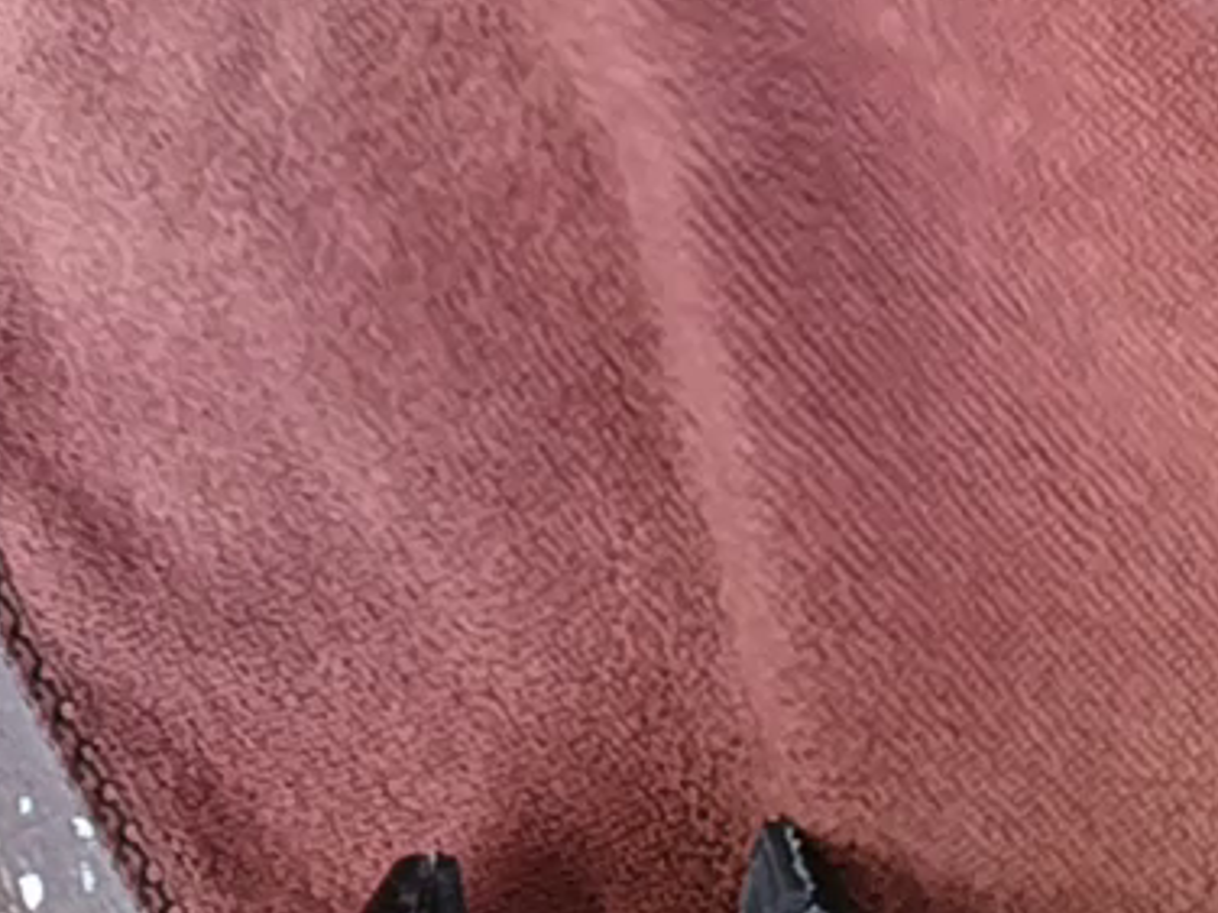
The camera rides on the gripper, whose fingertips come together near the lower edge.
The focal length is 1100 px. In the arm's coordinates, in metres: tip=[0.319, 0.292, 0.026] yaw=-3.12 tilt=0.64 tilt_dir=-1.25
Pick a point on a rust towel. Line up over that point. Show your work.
Rust towel: pixel (607, 305)
Spot straight below the gripper: (618, 888)
Gap right in the image ≈ -0.001 m
Gap up in the image ≈ 0.057 m
Image right, in the arm's axes = (cos(yaw), sin(yaw)) = (cos(-3.12), sin(-3.12)) = (-1.000, -0.022)
Image up, in the arm's axes = (-sin(yaw), cos(yaw)) = (0.022, -1.000)
Move = gap right · image right + gap up · image up = -0.001 · (-1.000, -0.022) + 0.057 · (0.022, -1.000) = (0.002, -0.057) m
Goal = tip + move = (0.319, 0.292) + (0.002, -0.057) = (0.321, 0.235) m
Distance to move = √(0.002² + (-0.057)²) = 0.057 m
Lined up before moving (within 0.02 m)? 0.057 ≥ 0.02, so no
